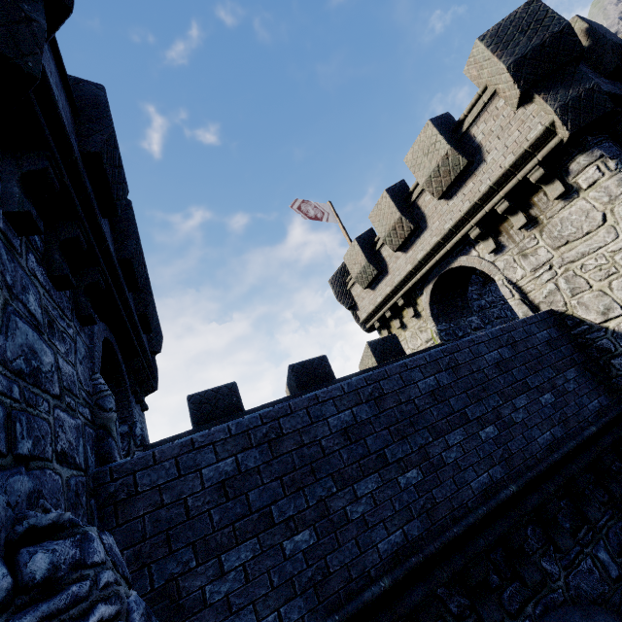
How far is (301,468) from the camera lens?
4.34 meters

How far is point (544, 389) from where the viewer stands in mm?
6469

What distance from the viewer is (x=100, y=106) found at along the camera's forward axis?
512cm

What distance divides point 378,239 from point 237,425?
10.1 m

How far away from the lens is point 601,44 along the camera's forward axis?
7457 mm

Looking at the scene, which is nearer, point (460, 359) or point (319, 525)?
point (319, 525)

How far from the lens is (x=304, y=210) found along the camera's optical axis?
15.5 metres

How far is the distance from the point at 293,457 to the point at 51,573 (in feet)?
9.60

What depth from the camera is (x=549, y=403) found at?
6.31m

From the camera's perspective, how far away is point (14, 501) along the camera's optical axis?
6.51 feet

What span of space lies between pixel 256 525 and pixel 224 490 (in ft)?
1.87

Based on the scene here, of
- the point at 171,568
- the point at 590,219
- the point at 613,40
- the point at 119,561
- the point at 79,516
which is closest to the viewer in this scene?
the point at 119,561

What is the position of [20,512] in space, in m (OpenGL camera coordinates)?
(-1.87, -1.30, -2.01)

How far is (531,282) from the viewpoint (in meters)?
8.26

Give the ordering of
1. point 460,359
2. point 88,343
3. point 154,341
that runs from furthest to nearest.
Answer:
1. point 154,341
2. point 460,359
3. point 88,343

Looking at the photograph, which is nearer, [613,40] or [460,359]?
[460,359]

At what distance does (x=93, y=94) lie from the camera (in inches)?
205

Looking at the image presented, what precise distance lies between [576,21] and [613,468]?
10.6 meters

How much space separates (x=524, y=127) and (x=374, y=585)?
942cm

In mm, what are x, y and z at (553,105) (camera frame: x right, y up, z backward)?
(5165, 4379, -6625)

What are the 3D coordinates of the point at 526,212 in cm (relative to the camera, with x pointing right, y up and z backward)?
(555, 254, -802)

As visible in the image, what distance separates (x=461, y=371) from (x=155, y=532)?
5.48 m

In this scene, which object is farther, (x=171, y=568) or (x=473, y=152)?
(x=473, y=152)
